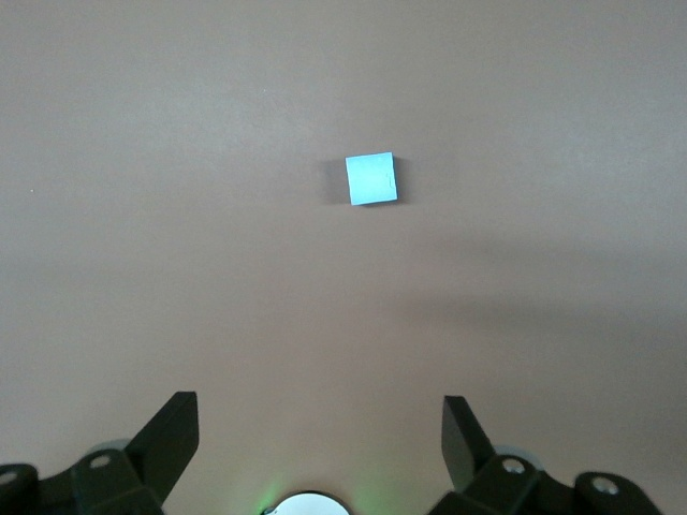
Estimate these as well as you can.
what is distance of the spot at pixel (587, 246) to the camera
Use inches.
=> 23.1 inches
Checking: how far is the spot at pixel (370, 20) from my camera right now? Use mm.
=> 551 millimeters
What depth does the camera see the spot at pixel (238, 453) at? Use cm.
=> 67.7 centimeters
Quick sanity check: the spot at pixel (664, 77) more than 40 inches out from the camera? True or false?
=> false
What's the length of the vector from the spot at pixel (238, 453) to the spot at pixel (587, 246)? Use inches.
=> 24.6 inches
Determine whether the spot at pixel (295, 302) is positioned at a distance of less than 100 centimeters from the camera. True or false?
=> true
